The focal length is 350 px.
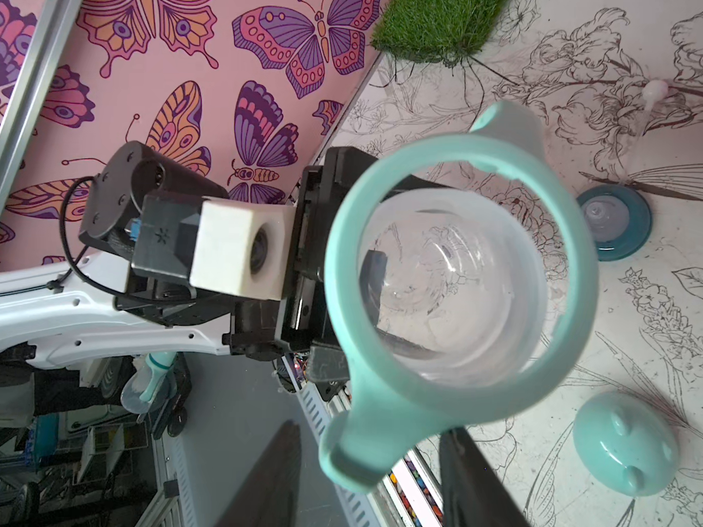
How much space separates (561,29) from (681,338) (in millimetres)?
331

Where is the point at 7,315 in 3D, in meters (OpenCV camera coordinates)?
(-0.264, 0.037, 0.282)

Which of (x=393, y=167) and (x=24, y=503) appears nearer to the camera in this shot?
(x=393, y=167)

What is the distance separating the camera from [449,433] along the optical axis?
0.09 m

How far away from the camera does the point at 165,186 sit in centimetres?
19.1

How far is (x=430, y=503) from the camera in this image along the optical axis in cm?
38.9

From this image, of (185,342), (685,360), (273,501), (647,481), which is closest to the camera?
(273,501)

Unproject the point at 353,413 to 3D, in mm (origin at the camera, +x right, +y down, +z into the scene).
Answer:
(1, 30, 76)

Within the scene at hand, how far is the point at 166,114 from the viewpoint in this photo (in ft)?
1.86

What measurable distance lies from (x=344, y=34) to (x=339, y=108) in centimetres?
12.9

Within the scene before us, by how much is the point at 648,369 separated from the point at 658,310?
0.152 ft

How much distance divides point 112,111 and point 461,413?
2.123 ft

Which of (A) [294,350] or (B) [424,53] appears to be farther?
(B) [424,53]

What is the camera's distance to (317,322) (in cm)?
19.1

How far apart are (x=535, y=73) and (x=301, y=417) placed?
54.1 centimetres

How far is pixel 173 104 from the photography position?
56.2cm

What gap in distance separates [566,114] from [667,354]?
23.8 centimetres

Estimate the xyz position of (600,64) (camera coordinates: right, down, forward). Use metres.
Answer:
(0.265, -0.197, 0.345)

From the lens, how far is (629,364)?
0.954 feet

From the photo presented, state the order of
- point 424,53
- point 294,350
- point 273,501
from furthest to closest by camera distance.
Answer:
point 424,53 → point 294,350 → point 273,501

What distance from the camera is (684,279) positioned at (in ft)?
0.90

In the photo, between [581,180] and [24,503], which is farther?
[24,503]

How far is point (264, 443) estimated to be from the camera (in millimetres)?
590
